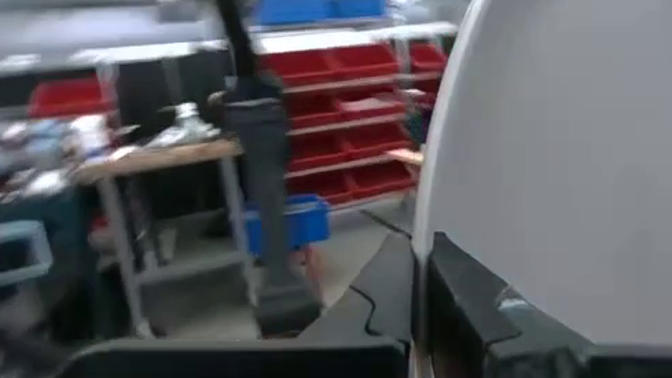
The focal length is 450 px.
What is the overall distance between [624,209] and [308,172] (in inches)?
136.26

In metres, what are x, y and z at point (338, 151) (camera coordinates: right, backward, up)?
(0.033, -3.646, 0.308)

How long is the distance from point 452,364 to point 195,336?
103.34 inches

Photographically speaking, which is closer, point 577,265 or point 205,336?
point 577,265

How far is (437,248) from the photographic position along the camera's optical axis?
9.1 centimetres

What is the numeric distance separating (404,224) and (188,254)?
68.08 inches

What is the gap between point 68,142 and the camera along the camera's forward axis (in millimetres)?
2206

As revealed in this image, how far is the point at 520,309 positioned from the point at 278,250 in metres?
0.54

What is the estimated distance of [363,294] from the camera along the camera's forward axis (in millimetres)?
71

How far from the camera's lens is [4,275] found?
215.8 centimetres

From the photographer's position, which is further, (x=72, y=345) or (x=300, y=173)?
(x=300, y=173)

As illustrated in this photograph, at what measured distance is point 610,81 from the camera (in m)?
0.14

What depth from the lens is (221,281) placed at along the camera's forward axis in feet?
9.88

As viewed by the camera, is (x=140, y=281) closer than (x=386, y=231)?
Yes

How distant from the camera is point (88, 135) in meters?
2.23

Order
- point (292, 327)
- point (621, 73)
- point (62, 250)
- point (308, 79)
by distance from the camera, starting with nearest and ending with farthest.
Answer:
point (621, 73) < point (292, 327) < point (62, 250) < point (308, 79)

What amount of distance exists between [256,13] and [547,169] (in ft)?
11.55

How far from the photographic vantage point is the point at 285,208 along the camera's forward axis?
0.59 metres

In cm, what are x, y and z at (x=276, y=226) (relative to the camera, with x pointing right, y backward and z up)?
(-7.5, -58.9, -4.8)

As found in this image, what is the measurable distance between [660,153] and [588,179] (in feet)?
0.13

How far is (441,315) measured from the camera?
79 millimetres

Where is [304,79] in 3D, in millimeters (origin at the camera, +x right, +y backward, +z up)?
(-243, -3535, 880)

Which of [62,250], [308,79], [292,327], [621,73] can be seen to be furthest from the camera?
[308,79]
